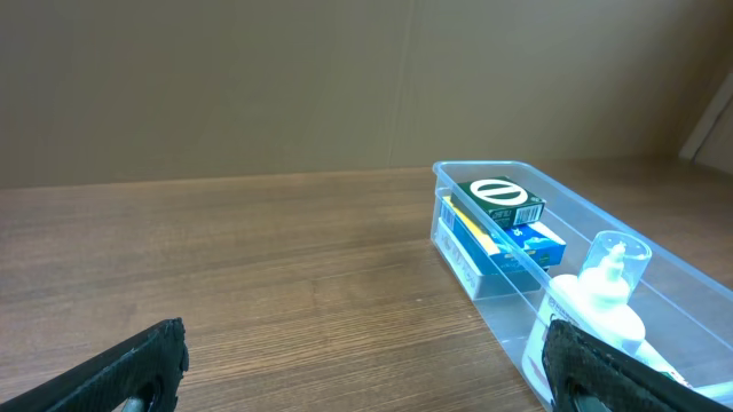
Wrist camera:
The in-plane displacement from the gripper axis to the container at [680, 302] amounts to 0.242 m to the right and 0.119 m down.
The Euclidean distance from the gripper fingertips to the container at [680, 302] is 0.310 m.
